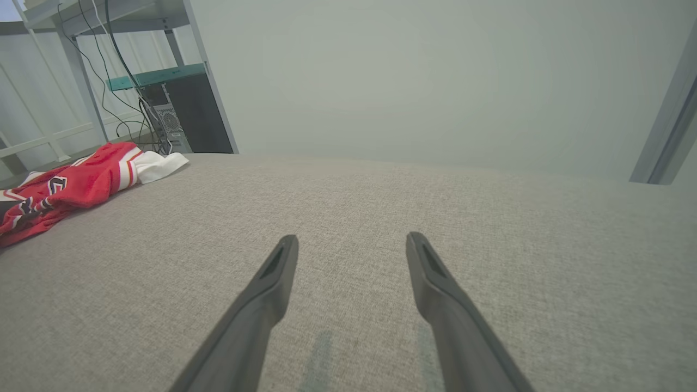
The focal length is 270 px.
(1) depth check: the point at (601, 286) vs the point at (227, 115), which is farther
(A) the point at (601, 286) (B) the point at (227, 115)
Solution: B
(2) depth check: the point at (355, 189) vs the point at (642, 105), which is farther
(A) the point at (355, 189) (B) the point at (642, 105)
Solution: B
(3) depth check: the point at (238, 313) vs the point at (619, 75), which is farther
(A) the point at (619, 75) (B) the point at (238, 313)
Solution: A
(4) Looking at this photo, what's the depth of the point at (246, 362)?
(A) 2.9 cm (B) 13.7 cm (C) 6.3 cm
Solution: C
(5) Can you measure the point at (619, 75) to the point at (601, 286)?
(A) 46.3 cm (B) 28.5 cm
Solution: A
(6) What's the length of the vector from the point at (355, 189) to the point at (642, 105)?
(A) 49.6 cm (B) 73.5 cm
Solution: A
